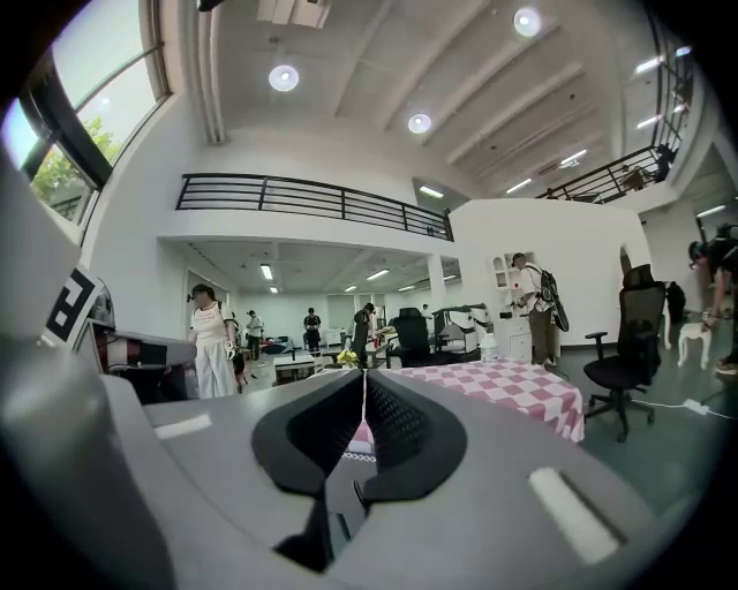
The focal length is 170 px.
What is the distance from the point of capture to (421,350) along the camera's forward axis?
7.420 ft

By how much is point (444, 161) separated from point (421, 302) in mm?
4902

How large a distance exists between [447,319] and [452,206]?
4.133 m

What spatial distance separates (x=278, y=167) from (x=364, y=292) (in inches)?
174.83

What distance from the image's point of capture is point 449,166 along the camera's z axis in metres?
4.846

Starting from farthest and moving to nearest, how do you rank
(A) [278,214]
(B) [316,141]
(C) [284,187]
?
1. (B) [316,141]
2. (C) [284,187]
3. (A) [278,214]

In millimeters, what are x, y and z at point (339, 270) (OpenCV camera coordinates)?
(-793, -501, 4690)

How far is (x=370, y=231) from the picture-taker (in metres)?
3.216

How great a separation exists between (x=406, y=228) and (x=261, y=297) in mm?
4848

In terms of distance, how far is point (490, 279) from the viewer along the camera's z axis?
9.048 ft

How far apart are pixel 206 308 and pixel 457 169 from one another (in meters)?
7.440

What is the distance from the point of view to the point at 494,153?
12.851ft

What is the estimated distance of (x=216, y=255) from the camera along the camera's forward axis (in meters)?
3.122

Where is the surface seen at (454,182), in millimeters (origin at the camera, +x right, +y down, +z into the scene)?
(2832, -3477, 4838)

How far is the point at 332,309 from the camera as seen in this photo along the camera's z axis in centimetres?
586.9

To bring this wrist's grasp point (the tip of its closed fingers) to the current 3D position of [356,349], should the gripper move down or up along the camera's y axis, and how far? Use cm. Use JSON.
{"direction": "down", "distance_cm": 61.5}

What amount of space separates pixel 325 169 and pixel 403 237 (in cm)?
220.5

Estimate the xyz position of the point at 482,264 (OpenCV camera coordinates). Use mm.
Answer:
(2428, -511, 3294)

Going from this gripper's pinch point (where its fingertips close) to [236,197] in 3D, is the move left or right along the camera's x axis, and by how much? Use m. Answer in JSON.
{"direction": "left", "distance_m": 2.269}

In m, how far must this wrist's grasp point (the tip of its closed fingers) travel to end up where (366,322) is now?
1.793

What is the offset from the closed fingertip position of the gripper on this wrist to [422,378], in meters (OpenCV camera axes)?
(0.275, 0.395, 0.678)

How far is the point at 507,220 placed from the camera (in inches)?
110.46

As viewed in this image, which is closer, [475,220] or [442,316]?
[442,316]

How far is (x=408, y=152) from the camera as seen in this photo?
13.755 ft

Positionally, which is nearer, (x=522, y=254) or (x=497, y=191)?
(x=522, y=254)

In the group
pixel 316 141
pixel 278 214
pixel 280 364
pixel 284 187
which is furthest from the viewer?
pixel 316 141

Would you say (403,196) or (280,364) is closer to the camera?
(280,364)
